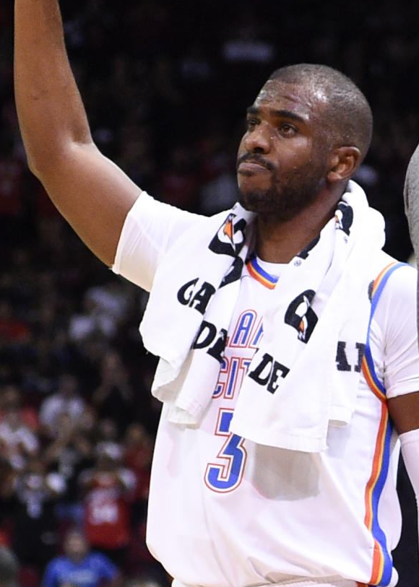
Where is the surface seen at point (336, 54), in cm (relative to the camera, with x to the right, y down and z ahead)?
(157, -297, 3706)

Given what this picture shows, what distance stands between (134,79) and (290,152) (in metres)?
29.5

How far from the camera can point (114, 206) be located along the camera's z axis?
6.97m

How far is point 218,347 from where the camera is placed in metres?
6.64

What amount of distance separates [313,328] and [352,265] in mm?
280

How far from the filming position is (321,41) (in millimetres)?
37095

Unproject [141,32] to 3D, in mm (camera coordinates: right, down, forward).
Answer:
(-868, -3328, 38077)

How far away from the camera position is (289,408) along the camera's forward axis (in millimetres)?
6296

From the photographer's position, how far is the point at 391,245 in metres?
31.4

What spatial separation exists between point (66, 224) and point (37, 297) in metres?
2.10

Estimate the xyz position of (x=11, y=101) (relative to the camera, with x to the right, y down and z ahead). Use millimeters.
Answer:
(-2367, -2294, 35744)

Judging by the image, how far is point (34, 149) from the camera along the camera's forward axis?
700cm

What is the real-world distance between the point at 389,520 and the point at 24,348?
22608 mm

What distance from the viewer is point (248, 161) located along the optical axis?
684 centimetres

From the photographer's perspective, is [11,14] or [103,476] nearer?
[103,476]

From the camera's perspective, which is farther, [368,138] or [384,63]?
[384,63]

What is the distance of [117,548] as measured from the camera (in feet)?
81.0

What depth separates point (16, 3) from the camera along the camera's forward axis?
6.99m

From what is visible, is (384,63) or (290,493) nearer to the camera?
(290,493)

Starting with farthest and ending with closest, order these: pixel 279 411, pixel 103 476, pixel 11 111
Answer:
pixel 11 111 → pixel 103 476 → pixel 279 411

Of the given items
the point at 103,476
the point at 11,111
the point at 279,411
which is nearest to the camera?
the point at 279,411

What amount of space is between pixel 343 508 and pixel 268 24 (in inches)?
1270

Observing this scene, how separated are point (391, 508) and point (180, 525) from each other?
484 mm
